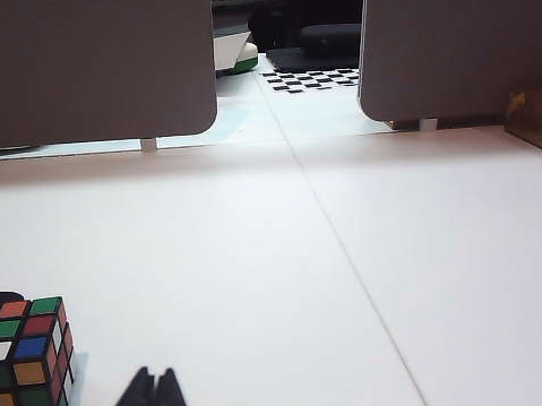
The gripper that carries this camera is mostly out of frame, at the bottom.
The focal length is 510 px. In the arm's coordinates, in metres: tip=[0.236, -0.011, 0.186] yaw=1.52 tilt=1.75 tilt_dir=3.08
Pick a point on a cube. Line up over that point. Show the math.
Cube: pixel (10, 370)
Going straight down, the gripper lands: below the picture
Gap right in the picture ~ -0.108 m
Gap up in the picture ~ 0.146 m
Picture right, in the arm's axes = (cos(yaw), sin(yaw)) = (cos(1.52), sin(1.52)) = (0.051, 0.999)
Picture up, in the arm's axes = (-sin(yaw), cos(yaw)) = (-0.999, 0.051)
Move = gap right * picture right + gap up * picture up = -0.108 * (0.051, 0.999) + 0.146 * (-0.999, 0.051) = (-0.151, -0.100) m
Goal = tip + move = (0.236, -0.011) + (-0.151, -0.100) = (0.085, -0.111) m
Length of the move = sqrt((-0.151)**2 + (-0.100)**2) = 0.181 m
Lined up already (within 0.02 m)? 0.181 >= 0.02, so no
